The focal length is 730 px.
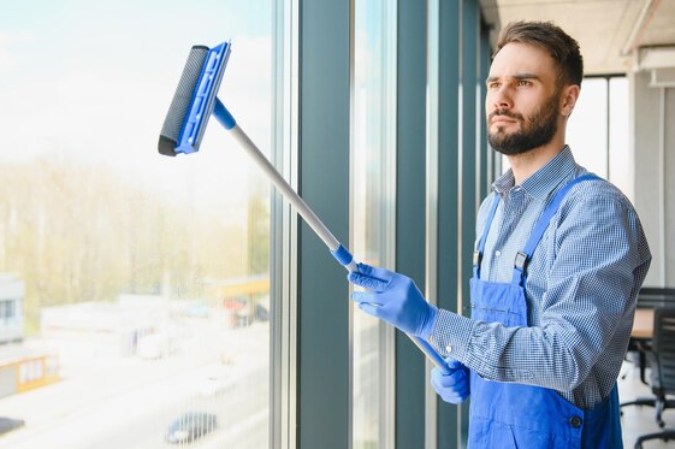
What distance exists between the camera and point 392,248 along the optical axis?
253cm

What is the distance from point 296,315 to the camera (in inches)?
60.0

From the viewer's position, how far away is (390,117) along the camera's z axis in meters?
2.65

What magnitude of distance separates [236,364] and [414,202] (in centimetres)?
153

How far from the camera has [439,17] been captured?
11.3 feet

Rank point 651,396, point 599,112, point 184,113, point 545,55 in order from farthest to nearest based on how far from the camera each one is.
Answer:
point 599,112 > point 651,396 > point 545,55 > point 184,113

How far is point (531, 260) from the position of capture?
1.40 m

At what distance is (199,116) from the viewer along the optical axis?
2.80ft

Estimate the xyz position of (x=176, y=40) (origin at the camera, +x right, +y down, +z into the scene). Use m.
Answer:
(-0.23, -0.27, 1.07)

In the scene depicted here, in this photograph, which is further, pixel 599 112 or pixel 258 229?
pixel 599 112

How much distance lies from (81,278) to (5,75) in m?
0.24

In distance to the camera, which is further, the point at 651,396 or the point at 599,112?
the point at 599,112

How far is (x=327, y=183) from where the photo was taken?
155 centimetres

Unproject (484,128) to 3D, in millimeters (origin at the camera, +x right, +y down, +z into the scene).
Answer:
(1204, -789, 5978)

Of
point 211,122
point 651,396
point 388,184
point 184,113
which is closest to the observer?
point 184,113

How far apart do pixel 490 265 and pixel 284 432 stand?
1.85 feet

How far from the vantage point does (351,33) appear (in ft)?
5.12

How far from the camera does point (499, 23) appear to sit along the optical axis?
642cm

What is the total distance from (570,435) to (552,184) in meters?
0.49

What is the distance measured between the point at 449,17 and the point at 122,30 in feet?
9.58

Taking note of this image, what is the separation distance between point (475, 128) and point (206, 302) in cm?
420

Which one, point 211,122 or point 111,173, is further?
point 211,122

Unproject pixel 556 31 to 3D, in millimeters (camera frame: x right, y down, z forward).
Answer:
(459, -403, 1526)
